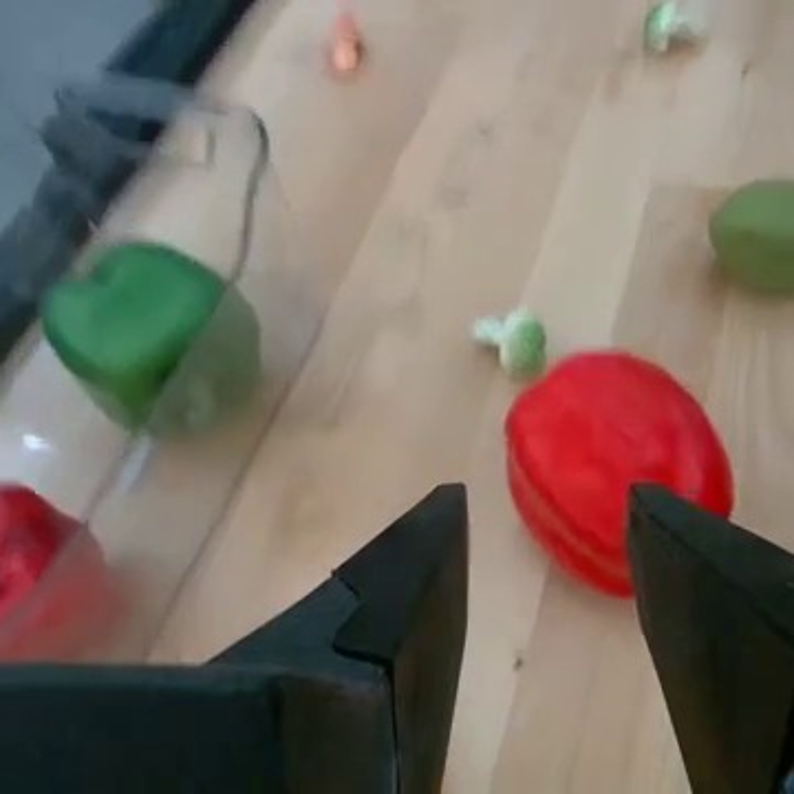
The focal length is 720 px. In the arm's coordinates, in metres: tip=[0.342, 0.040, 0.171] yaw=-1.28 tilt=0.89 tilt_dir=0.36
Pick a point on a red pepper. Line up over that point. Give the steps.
Red pepper: pixel (614, 466)
Where the gripper would land: (555, 705)
Offset right in the image ≈ 0.023 m
Offset up in the image ≈ 0.063 m
Image right, in the arm's axes = (cos(yaw), sin(yaw)) = (cos(-1.28), sin(-1.28)) = (0.287, -0.958)
Image up, in the arm's axes = (-sin(yaw), cos(yaw)) = (0.958, 0.287)
Move = offset right × image right + offset up × image up = 0.023 × (0.287, -0.958) + 0.063 × (0.958, 0.287) = (0.067, -0.004) m
New position = tip + move = (0.342, 0.040) + (0.067, -0.004) = (0.409, 0.036) m
Length of the move = √(0.067² + (-0.004)²) = 0.067 m
Lined up before moving (within 0.02 m)? 0.067 ≥ 0.02, so no
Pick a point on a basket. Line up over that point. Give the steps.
Basket: pixel (192, 155)
Where the gripper would land: (555, 705)
Offset right in the image ≈ -0.204 m
Offset up in the image ≈ 0.313 m
Image right, in the arm's axes = (cos(yaw), sin(yaw)) = (cos(-1.28), sin(-1.28)) = (0.287, -0.958)
Image up, in the arm's axes = (-sin(yaw), cos(yaw)) = (0.958, 0.287)
Move = offset right × image right + offset up × image up = -0.204 × (0.287, -0.958) + 0.313 × (0.958, 0.287) = (0.241, 0.285) m
New position = tip + move = (0.342, 0.040) + (0.241, 0.285) = (0.583, 0.325) m
Length of the move = √(0.241² + 0.285²) = 0.373 m
Lined up before moving (within 0.02 m)? 0.373 ≥ 0.02, so no
